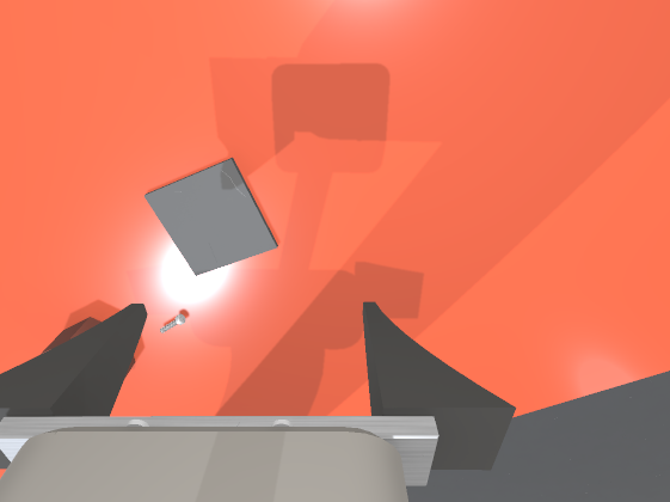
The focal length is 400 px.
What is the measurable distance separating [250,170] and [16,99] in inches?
4.02

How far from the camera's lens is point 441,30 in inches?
5.87

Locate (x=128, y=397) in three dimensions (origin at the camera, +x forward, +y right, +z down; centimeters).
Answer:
(25.0, -13.5, 9.5)

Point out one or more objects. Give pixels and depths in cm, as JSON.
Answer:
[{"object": "bolt", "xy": [178, 320], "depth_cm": 21.1}, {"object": "tile", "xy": [213, 218], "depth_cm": 18.4}]

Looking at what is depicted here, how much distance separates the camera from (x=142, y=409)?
0.255 m

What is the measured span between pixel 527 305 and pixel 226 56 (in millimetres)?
182

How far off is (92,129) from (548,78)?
0.187 m

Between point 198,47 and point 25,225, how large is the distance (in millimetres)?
128

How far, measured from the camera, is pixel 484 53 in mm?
152

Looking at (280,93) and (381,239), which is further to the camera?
(381,239)

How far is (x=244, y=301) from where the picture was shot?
0.210m

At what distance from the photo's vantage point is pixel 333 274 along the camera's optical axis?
0.201 meters

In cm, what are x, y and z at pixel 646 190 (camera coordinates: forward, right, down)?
(17.6, 13.3, -2.5)

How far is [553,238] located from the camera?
0.617ft

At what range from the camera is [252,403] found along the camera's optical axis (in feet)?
0.815

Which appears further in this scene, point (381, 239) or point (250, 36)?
point (381, 239)

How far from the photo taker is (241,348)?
0.226 metres
